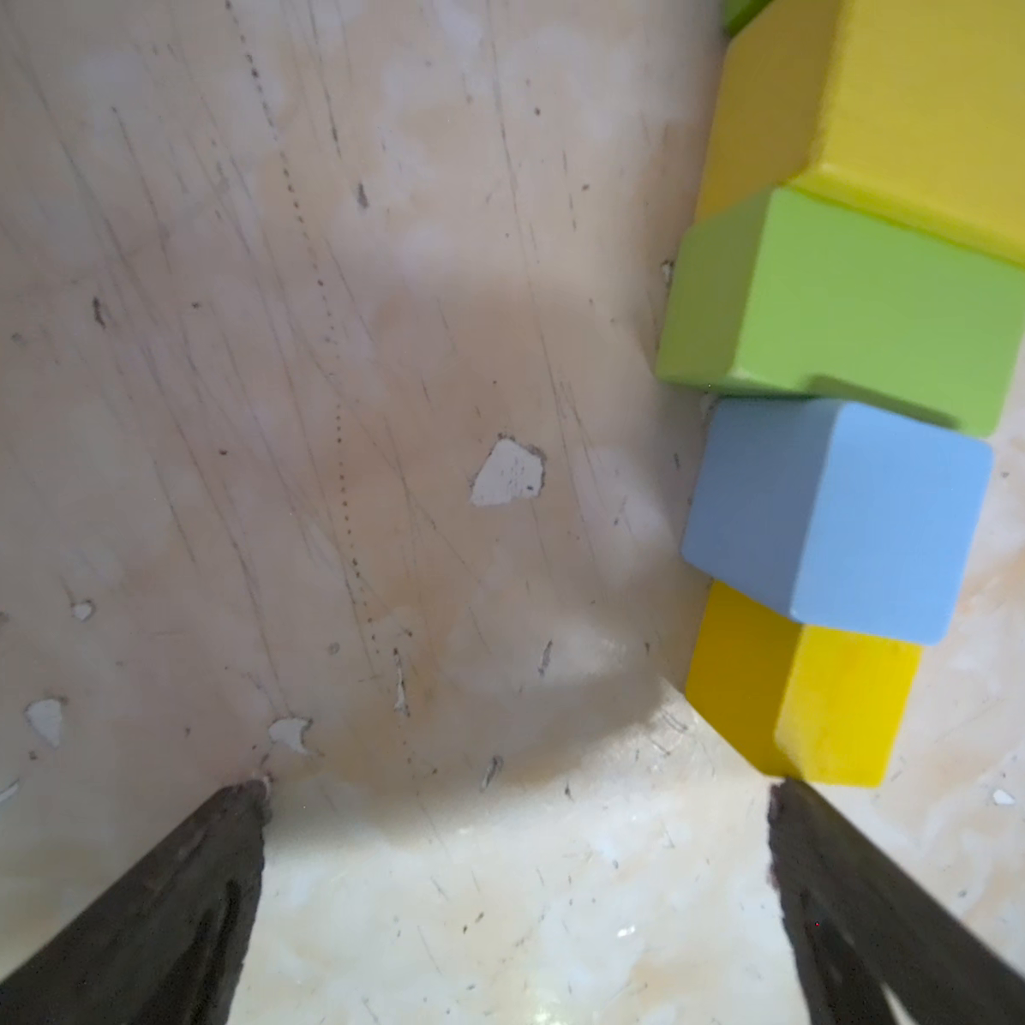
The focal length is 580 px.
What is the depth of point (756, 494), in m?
0.091
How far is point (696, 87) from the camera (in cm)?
9.5
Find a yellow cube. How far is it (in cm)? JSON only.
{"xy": [981, 119], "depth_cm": 7.7}
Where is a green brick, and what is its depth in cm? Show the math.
Location: (821, 302)
Opposite edges: (674, 275), (1019, 342)
Span in pixels = √((1019 - 674)² + (342 - 275)²) = 351 px
True span ≈ 5.3 cm
Depth = focal length · true span / span in pixels = 580 · 5.3 / 351 = 8.8 cm
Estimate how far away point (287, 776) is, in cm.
9.6
